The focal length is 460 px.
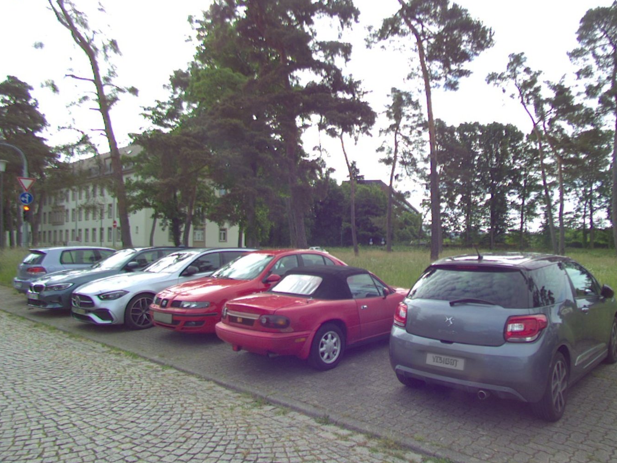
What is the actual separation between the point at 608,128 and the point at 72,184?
134 ft

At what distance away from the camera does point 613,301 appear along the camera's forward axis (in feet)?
17.1

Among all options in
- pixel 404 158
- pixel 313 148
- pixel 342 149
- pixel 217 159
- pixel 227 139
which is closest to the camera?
pixel 217 159

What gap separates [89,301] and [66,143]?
26.3 m

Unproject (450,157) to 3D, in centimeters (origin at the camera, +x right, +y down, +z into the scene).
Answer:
(1789, -908, 5649)

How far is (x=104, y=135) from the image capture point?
31852 mm

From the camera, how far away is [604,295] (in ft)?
17.2

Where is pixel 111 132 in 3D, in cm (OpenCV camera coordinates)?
(-1298, -636, 3188)

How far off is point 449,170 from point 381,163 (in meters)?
9.72

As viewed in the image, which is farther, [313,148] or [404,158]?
[404,158]

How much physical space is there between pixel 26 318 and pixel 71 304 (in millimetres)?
2212

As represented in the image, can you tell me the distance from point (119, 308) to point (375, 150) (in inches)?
2213

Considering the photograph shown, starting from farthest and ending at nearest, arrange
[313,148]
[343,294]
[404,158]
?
[404,158] → [313,148] → [343,294]

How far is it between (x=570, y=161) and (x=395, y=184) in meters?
20.7

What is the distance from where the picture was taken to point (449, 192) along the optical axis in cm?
5177

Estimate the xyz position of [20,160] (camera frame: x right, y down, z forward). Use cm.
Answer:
(-2472, -599, 4217)

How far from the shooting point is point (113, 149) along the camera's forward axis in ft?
104

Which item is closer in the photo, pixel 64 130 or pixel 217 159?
pixel 217 159

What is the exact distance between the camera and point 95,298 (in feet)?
28.1

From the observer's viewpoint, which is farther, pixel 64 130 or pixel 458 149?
pixel 458 149

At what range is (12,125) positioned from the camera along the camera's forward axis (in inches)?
1764

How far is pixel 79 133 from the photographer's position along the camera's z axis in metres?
31.4

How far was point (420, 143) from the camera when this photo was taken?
194ft
